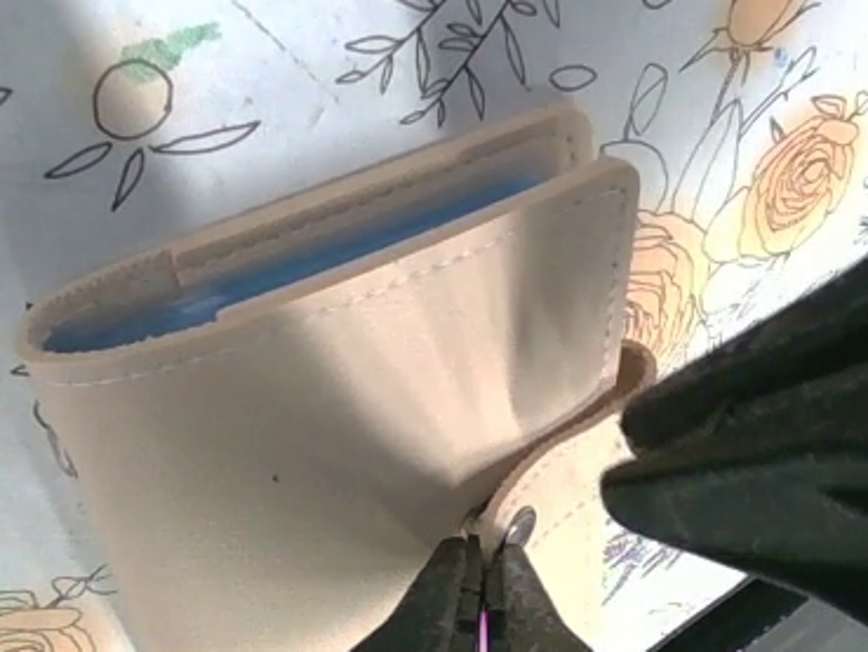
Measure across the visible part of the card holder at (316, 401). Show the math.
Physical span ≈ 7.5 cm
Edge pixels: (96, 524), (624, 317)
Apparent span = √((624 - 96)² + (524 - 317)²) = 567 px
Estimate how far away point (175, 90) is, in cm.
10.4
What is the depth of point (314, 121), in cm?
11.5
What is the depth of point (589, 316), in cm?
14.1
